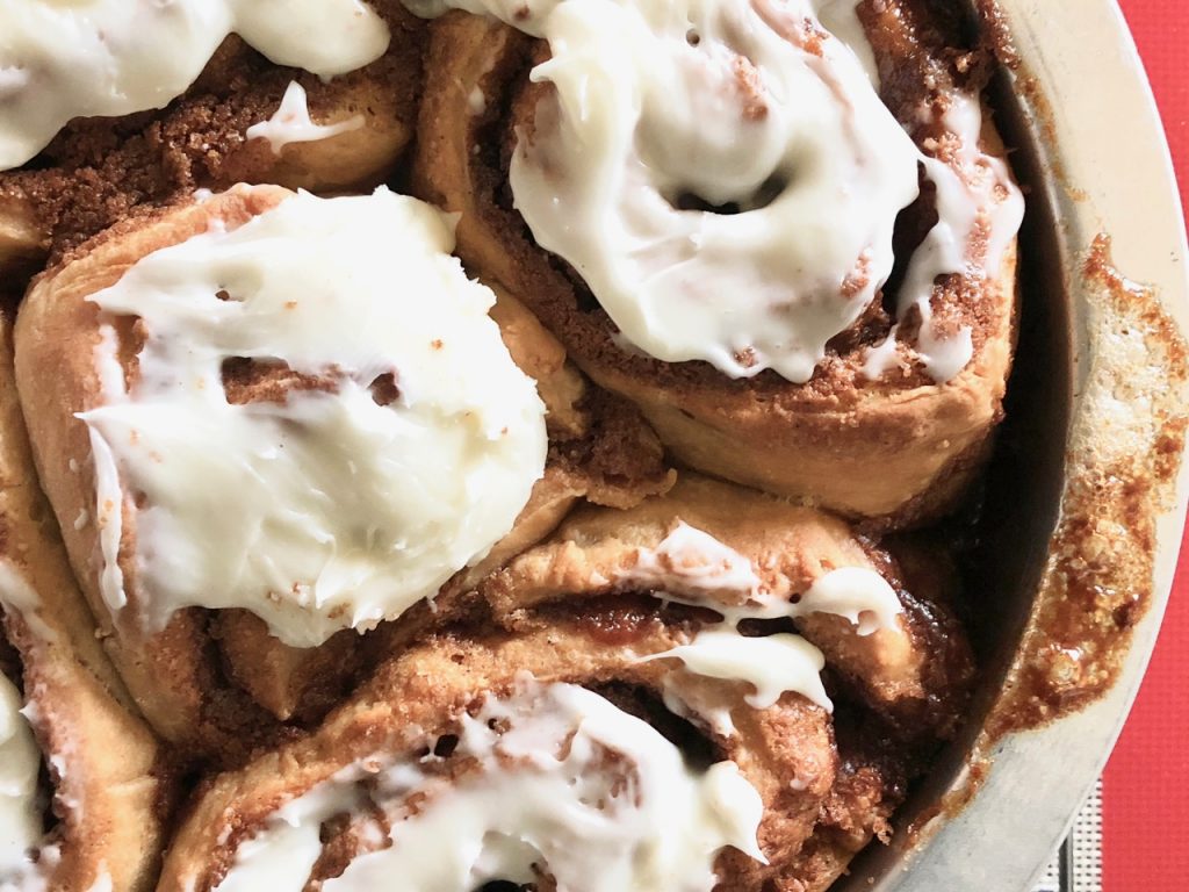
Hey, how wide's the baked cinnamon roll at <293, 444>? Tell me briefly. The estimated width of the baked cinnamon roll at <293, 444> is 75 millimeters.
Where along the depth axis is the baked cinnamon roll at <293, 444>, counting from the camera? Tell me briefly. The camera sees the baked cinnamon roll at <293, 444> at a depth of 225 millimeters.
